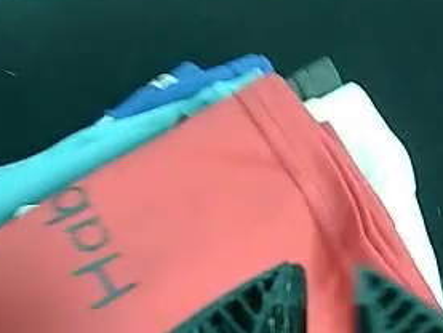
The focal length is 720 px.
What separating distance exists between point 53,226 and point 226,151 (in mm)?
73

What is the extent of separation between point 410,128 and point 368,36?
0.222ft

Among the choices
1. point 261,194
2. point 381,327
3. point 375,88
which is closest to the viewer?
point 381,327

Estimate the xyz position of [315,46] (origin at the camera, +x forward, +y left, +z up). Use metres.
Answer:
(0.422, -0.055, 0.070)

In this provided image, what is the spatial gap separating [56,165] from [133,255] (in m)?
0.08

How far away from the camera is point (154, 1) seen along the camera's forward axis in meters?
0.45

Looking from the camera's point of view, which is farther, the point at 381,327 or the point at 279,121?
the point at 279,121

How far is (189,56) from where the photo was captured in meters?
0.42

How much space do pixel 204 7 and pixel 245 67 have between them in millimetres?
75

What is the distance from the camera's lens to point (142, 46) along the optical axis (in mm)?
429

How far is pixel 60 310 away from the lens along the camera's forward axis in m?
0.28

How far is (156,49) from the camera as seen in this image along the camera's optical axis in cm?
42.8

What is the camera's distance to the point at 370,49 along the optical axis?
41.9 centimetres

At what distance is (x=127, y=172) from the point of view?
1.003 feet

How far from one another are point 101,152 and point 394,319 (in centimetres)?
25.1

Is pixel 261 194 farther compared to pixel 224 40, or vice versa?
pixel 224 40

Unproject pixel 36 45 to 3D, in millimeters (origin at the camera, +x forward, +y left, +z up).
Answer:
(434, 102, 67)

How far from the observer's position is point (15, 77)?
42.4 cm

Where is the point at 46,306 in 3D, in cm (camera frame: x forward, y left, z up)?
(28.7, 6.4, -5.3)

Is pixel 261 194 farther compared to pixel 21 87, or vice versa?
pixel 21 87

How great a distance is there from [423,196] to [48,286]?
0.19 m

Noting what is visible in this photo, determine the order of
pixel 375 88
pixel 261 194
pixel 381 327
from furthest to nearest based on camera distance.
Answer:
pixel 375 88
pixel 261 194
pixel 381 327

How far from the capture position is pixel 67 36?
17.15 inches
